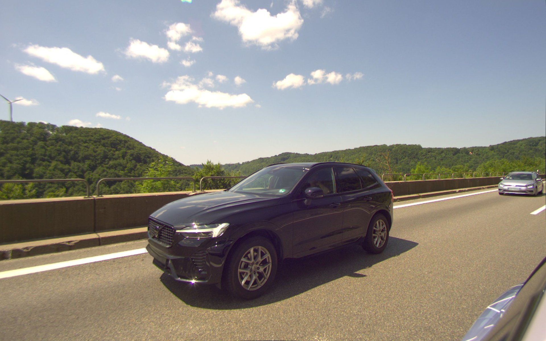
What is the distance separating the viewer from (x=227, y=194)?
13.6 feet

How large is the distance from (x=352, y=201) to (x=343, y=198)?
0.31 m

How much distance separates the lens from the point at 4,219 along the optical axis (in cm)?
517

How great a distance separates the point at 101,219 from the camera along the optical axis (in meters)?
6.16

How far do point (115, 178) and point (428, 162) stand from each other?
2893cm

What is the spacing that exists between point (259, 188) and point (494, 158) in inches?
3854

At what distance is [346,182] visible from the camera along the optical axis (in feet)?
15.2

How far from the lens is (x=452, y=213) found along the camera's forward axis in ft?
31.4

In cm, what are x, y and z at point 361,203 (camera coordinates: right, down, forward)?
(156, 59, 477)

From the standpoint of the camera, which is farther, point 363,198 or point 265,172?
point 265,172

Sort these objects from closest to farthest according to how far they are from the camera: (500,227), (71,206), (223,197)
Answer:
1. (223,197)
2. (71,206)
3. (500,227)

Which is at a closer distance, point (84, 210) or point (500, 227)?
point (84, 210)

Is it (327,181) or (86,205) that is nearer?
(327,181)

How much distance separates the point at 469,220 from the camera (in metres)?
8.28

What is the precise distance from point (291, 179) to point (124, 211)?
394 centimetres

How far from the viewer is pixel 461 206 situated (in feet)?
37.5

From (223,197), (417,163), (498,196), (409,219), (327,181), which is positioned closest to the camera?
(223,197)

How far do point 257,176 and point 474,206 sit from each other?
10758 millimetres

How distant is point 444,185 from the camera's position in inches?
737

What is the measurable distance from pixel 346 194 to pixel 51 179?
19.2 feet

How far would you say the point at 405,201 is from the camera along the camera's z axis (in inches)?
510

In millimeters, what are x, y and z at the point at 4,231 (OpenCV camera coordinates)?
(-4866, 1128, 5182)

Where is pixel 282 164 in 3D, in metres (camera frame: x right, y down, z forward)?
(0.25, -0.06, 5.22)
